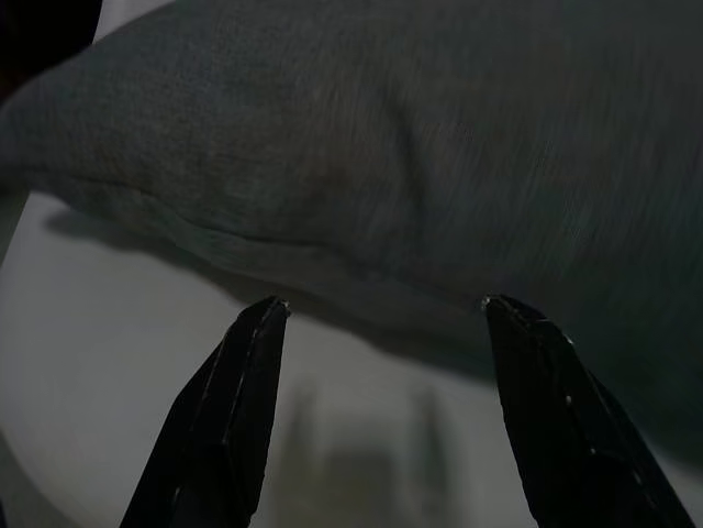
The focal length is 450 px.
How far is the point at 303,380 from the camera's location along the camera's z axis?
21.5cm

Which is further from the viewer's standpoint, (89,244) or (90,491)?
(89,244)

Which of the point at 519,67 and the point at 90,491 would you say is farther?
the point at 90,491

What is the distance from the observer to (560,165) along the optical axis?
5.31 inches

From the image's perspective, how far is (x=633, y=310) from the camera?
0.140 m

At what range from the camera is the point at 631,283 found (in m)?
0.136

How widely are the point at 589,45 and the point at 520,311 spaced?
0.107 metres

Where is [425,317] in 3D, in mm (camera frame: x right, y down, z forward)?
(28, 22, 176)

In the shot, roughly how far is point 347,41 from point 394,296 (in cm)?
8.9

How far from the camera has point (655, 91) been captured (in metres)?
0.140

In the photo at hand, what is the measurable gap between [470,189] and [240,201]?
0.071 metres

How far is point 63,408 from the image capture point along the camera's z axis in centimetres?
20.5

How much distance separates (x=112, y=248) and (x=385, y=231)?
170 mm

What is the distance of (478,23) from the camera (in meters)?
0.156

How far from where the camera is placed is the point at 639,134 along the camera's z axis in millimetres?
135

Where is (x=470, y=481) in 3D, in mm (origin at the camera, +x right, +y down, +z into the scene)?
(51, 96, 197)

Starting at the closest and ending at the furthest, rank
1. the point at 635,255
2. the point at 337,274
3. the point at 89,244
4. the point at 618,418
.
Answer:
the point at 618,418, the point at 635,255, the point at 337,274, the point at 89,244

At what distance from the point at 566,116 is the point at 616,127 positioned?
0.050 ft

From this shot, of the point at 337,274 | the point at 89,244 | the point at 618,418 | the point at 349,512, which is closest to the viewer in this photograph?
the point at 618,418

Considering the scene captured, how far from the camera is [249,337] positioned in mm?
88

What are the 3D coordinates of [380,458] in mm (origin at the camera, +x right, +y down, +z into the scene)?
(12, 88, 202)

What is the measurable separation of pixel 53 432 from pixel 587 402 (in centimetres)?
22.3

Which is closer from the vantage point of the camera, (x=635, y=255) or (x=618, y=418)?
(x=618, y=418)
